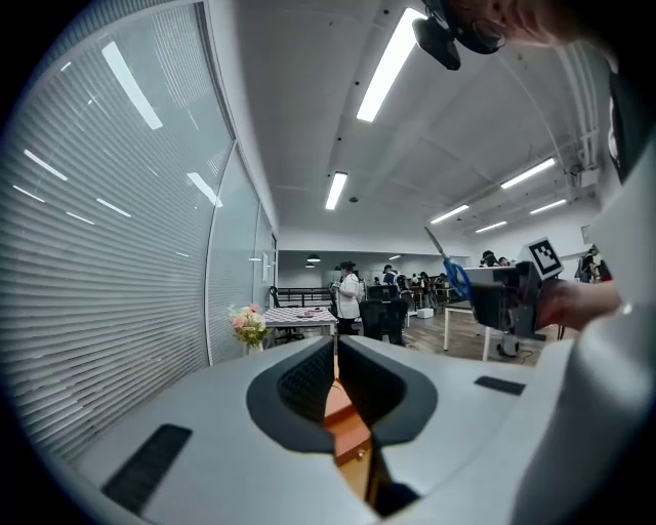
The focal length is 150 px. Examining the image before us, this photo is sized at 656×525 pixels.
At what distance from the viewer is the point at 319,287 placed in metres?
5.373

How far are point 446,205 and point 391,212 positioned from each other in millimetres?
2062

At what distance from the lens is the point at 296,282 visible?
5.287 m

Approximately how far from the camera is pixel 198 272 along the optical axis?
29.39 inches

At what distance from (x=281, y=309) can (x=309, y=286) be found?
2750 mm

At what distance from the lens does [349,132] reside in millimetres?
2224

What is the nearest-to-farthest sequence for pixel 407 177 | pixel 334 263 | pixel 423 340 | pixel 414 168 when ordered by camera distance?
pixel 423 340 < pixel 414 168 < pixel 407 177 < pixel 334 263

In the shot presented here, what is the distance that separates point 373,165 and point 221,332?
381.8 centimetres

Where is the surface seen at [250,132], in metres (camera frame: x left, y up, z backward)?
(0.843, 1.389, -1.263)

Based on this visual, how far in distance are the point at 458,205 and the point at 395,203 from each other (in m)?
2.338

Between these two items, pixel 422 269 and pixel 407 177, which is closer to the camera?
pixel 407 177

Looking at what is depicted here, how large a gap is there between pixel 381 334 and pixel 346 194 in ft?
12.349

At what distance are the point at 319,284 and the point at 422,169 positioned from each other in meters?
4.566

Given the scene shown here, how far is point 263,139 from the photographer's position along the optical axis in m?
1.770

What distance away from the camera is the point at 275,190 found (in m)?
3.080

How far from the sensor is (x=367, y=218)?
14.887 feet

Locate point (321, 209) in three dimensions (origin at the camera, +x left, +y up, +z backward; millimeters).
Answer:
(230, 1507, -4291)

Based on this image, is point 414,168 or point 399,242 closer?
point 414,168

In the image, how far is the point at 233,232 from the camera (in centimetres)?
123.6

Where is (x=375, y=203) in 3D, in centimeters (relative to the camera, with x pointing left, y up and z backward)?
(-145.5, 184.8, -458.5)

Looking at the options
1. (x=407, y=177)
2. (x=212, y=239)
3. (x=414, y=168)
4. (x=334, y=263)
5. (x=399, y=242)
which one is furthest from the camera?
(x=334, y=263)

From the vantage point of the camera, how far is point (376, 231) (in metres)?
4.570
